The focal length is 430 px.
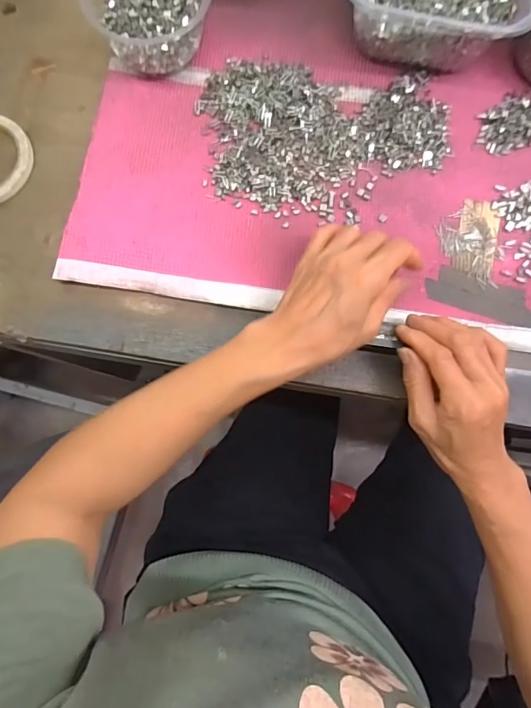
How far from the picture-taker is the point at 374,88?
1.394 feet

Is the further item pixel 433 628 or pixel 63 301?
pixel 433 628

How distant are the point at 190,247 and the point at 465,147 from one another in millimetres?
284

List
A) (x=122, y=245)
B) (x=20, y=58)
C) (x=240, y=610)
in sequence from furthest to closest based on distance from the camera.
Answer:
(x=20, y=58)
(x=122, y=245)
(x=240, y=610)

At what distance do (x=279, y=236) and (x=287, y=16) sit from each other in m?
0.235

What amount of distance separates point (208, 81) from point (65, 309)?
0.877 ft

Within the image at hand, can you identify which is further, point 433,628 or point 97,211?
point 433,628

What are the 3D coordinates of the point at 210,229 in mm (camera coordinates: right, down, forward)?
(-51, -118, 403)

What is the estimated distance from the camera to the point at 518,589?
337mm

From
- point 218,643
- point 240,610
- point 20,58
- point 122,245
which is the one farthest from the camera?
point 20,58

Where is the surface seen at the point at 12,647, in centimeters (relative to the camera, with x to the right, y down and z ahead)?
(-12.2, 14.1, 21.6)

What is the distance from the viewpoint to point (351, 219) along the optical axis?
0.403 meters

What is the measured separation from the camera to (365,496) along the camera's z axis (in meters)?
0.592

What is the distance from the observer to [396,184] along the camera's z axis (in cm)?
41.0

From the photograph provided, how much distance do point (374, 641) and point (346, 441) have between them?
0.713 meters

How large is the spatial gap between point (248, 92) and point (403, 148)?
0.162m

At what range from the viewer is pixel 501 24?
364 millimetres

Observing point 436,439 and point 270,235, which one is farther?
point 270,235

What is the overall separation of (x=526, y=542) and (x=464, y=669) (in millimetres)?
243

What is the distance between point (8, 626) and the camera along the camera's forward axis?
0.731 ft

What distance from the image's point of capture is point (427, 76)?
0.427 m

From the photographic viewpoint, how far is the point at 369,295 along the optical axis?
30.9cm

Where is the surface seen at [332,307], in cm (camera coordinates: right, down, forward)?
(4.7, -3.4, 31.0)
